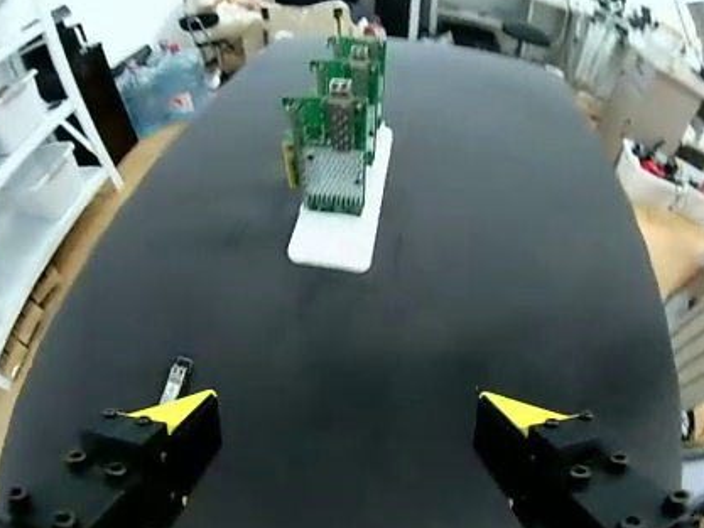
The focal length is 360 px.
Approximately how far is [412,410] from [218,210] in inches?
11.45

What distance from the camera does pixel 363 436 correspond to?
241 millimetres

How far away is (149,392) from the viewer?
25.4 cm

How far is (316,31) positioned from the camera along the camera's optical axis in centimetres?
161.6

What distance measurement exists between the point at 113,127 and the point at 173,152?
163.5 cm

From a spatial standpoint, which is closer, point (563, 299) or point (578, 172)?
point (563, 299)

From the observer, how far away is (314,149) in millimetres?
266

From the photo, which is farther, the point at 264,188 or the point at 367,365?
the point at 264,188

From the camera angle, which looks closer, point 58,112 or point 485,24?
point 58,112

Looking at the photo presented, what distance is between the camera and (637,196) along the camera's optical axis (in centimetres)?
143.8

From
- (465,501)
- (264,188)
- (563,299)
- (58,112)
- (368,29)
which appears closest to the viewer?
(465,501)

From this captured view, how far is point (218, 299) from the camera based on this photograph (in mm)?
310

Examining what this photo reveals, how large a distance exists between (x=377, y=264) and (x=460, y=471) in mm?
198

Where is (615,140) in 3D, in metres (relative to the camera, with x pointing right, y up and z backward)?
(1.567, 0.734, -1.591)

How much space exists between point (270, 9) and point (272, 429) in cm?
199.8

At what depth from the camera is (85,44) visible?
121.6 cm

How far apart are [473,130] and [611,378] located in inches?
14.91

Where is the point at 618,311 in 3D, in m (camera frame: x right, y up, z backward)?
(0.282, -0.049, -0.296)

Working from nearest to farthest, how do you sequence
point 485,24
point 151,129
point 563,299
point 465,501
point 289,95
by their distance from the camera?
point 465,501 → point 563,299 → point 289,95 → point 151,129 → point 485,24

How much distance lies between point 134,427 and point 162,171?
44.5cm

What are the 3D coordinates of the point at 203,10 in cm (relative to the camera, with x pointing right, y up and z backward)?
(-91.1, 157.5, -164.7)

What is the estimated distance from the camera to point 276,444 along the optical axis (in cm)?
23.6

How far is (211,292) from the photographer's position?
0.31 meters
